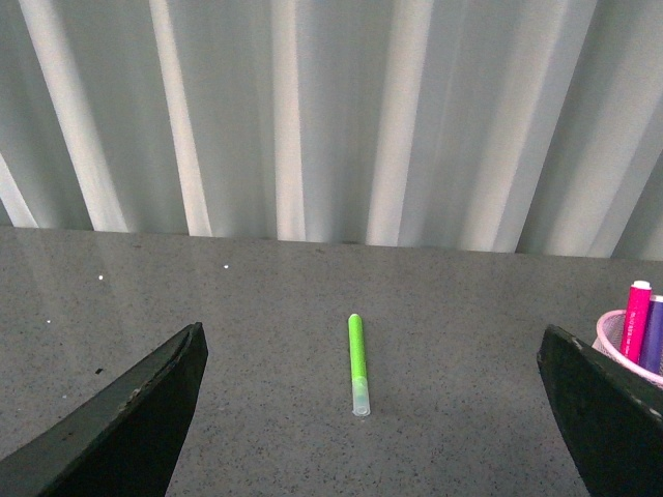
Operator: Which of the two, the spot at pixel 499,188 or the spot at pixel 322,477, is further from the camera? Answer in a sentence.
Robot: The spot at pixel 499,188 is farther.
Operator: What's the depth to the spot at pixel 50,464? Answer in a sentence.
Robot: It's roughly 58 mm from the lens.
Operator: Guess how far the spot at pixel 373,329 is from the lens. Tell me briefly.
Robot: Somewhere near 501 mm.
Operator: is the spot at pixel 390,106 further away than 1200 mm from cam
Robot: no
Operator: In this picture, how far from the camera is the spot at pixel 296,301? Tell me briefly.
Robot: 540 mm, roughly.
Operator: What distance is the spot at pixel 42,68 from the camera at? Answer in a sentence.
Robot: It's about 537 mm away.
